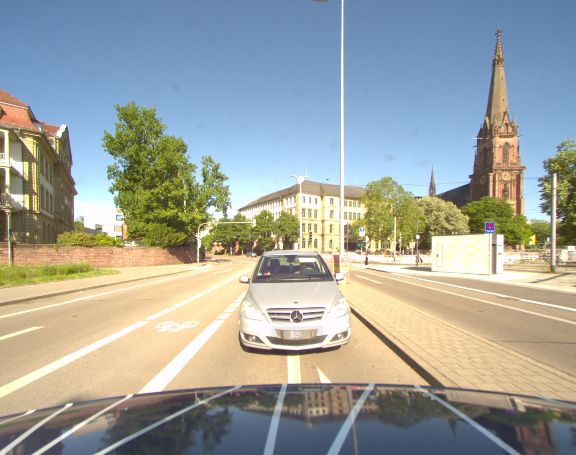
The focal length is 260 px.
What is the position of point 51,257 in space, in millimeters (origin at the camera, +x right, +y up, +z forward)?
(-20127, -2549, 21541)

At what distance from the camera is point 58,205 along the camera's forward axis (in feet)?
131

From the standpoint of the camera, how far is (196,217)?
3216cm

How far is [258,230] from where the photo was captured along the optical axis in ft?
259

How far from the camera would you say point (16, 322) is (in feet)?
21.6

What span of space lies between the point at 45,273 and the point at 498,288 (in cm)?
2411

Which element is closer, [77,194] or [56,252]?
[56,252]

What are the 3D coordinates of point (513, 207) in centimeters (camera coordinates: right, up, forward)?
(6793, 571, 7949)

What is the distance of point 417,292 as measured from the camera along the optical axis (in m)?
10.6

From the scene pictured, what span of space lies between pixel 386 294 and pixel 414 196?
2467 inches

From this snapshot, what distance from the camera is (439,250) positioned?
64.4ft

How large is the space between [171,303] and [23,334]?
146 inches

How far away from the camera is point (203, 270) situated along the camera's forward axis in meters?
25.2

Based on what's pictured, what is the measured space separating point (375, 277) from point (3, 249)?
27847 millimetres

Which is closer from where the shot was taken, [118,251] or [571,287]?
[571,287]

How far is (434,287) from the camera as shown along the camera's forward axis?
39.7ft

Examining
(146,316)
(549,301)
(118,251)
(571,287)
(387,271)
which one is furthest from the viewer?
(118,251)

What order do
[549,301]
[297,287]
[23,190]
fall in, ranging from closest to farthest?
[297,287]
[549,301]
[23,190]

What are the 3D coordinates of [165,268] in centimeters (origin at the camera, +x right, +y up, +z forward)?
(-1293, -439, 2665)

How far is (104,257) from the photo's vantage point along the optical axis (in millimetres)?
24690

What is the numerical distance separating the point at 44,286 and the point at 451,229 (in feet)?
237

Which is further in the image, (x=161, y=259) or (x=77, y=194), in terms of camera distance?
(x=77, y=194)

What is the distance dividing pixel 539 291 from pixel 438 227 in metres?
60.0
